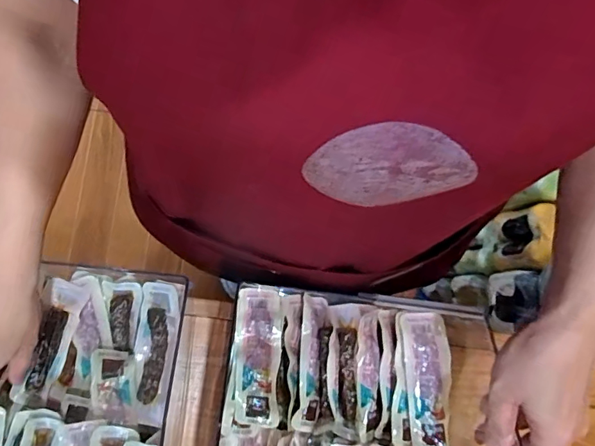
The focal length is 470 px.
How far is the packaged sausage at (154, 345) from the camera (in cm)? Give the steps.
Edge pixels: (164, 282), (145, 426)
Actual span: about 13.0 cm
Span in pixels = sqrt((164 - 145)^2 + (426 - 282)^2) = 145 px
Distance from the camera = focal length * actual span / span in pixels = 470 * 13.0 / 145 = 42.1 cm
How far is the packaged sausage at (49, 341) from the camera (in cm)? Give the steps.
Edge pixels: (64, 279), (22, 407)
Actual span: about 12.4 cm
Span in pixels = sqrt((64 - 22)^2 + (407 - 279)^2) = 135 px
Distance from the camera = focal length * actual span / span in pixels = 470 * 12.4 / 135 = 43.2 cm
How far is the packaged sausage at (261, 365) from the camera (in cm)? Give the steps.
Edge pixels: (260, 287), (255, 425)
Actual span: about 12.6 cm
Span in pixels = sqrt((260 - 255)^2 + (425 - 287)^2) = 138 px
Distance from the camera = focal length * actual span / span in pixels = 470 * 12.6 / 138 = 42.9 cm
